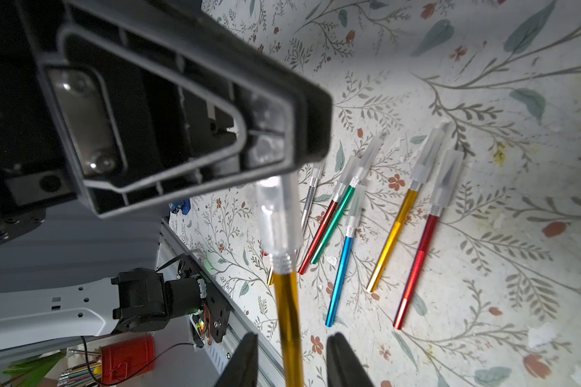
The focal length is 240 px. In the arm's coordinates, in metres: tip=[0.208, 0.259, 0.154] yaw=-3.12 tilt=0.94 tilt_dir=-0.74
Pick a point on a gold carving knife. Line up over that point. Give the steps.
Gold carving knife: at (288, 314)
Where the gripper would land: (297, 346)
Error right in the image ≈ 0.008 m (measured in the arm's xy plane; from this camera angle, the point appears left of the landing spot)
Error up in the image ≈ 0.015 m
Image right, in the arm's axes = (cos(yaw), sin(yaw)) = (cos(-3.12), sin(-3.12)) = (-1.000, -0.022)
Image up, in the arm's axes = (-sin(yaw), cos(yaw)) = (0.022, -1.000)
Move = error right × image right + error up × image up = 0.008 × (-1.000, -0.022) + 0.015 × (0.022, -1.000) = (-0.008, -0.015) m
Target = tip + move = (0.208, 0.259) + (-0.008, -0.015) = (0.200, 0.244) m
Length of the move = √((-0.008)² + (-0.015)²) = 0.017 m
Lined up before the move (within 0.02 m)? 0.017 < 0.02, so yes
